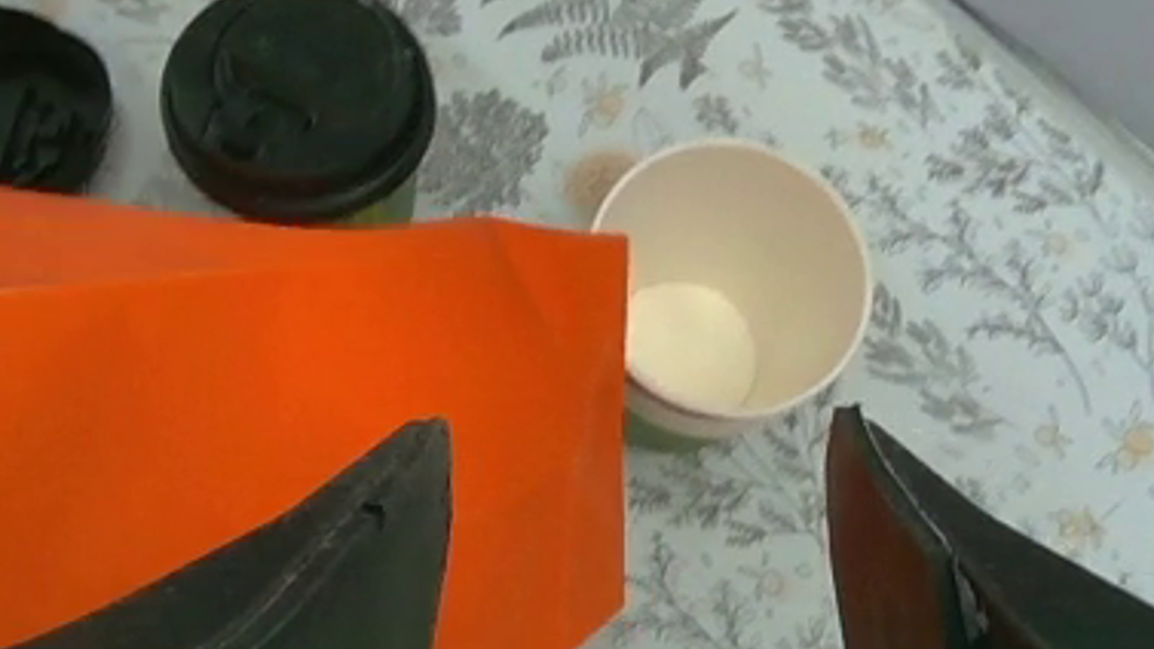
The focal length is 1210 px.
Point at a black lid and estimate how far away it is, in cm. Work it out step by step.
Position in the image: (298, 108)
Opposite edges: (163, 101), (433, 101)
Size in pixels = 433 - 163 = 270 px
Real size ≈ 8.5 cm
Distance = focal length × real size / size in pixels = 1210 × 8.5 / 270 = 38.1 cm
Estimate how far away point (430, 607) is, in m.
0.13
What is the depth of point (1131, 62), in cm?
54.5
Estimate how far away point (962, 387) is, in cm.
51.6
